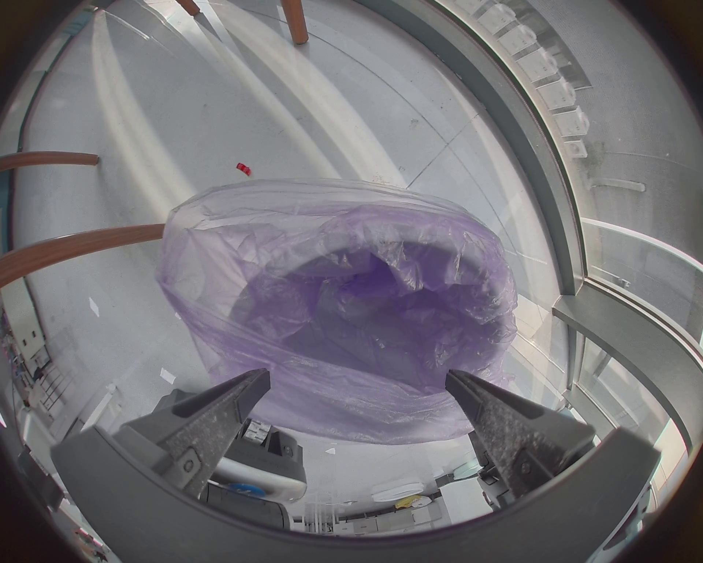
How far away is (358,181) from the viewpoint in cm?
29.2

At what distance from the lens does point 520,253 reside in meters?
0.38

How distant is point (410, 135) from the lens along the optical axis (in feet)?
0.88

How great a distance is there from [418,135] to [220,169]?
0.34 meters

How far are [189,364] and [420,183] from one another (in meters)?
0.71

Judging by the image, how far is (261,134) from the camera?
24.3 centimetres

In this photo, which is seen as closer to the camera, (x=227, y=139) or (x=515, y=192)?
(x=227, y=139)

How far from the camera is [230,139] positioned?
238mm

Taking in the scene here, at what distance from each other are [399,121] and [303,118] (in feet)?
0.52

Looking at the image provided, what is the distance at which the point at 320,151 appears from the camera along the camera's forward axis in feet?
0.88

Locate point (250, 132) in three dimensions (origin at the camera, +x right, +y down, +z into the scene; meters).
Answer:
(-0.164, -0.243, 0.239)

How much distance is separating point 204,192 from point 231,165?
7.0cm

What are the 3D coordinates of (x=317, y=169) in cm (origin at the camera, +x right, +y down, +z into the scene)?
(-5.3, -17.9, 27.7)

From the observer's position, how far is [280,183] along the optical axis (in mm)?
278

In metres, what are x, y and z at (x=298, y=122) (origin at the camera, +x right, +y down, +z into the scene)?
(-0.084, -0.254, 0.244)

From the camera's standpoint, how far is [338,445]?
0.61 m

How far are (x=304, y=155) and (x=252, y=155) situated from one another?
0.09 meters

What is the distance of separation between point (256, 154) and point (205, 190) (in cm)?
11.2

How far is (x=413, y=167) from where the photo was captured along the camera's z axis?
291 mm
